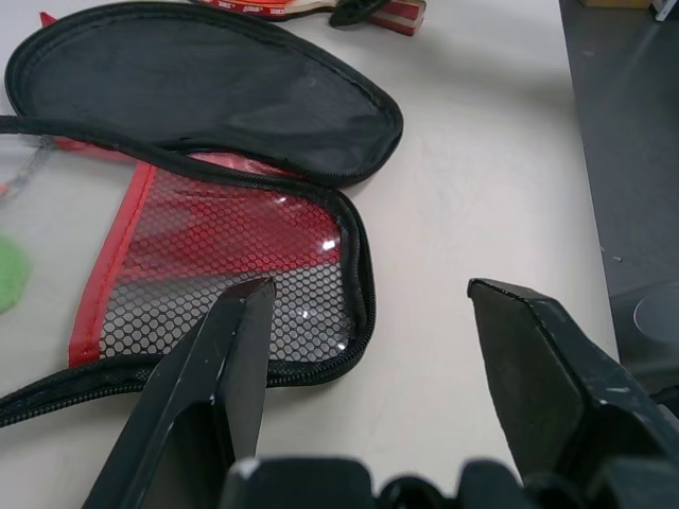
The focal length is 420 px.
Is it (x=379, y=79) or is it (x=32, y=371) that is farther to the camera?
(x=379, y=79)

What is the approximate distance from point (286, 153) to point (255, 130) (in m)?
0.031

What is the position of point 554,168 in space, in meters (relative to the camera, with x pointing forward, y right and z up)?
(0.268, 0.138, 0.057)

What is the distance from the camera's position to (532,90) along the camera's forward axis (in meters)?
0.323

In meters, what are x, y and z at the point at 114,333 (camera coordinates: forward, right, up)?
(0.146, -0.079, -0.027)

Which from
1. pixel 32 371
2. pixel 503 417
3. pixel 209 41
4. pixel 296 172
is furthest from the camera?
pixel 209 41

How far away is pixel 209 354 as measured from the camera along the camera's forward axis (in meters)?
0.067

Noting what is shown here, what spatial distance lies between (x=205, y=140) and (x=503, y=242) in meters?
0.167

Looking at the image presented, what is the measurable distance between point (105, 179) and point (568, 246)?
249 mm

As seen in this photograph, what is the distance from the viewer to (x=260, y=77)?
27.7 cm

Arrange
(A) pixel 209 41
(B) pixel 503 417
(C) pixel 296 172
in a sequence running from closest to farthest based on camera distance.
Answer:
(B) pixel 503 417 → (C) pixel 296 172 → (A) pixel 209 41

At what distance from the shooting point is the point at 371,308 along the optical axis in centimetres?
17.6

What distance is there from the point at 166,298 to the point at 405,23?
310 mm

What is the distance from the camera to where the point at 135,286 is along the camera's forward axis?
0.161m

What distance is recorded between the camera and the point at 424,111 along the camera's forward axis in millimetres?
291

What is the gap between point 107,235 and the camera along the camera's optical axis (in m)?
0.176

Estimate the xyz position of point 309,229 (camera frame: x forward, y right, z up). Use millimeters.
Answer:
(205, -15, 13)

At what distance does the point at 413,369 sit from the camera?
0.557ft

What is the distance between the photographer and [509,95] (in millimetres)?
315

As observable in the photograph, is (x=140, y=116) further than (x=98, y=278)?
Yes

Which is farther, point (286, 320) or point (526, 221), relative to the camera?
point (526, 221)

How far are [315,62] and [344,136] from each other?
81 mm

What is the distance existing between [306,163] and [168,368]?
0.166 m
